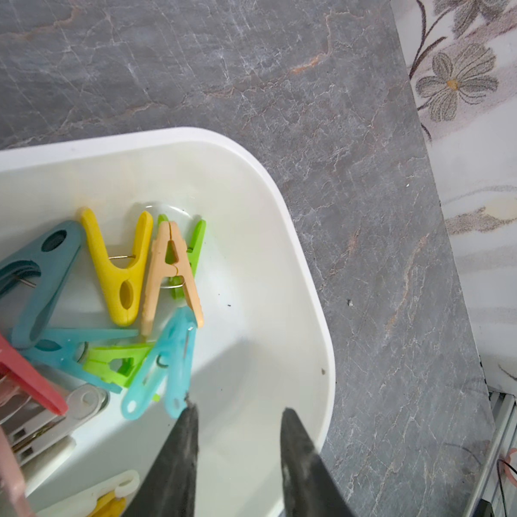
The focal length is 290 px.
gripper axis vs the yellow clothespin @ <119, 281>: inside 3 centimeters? no
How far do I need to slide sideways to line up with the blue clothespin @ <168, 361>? left: 3.4 centimeters
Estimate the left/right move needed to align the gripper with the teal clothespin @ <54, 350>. left: 8.0 centimeters
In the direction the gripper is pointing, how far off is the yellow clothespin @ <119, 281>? 6.3 centimeters
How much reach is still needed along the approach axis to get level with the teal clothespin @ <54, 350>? 3.3 centimeters
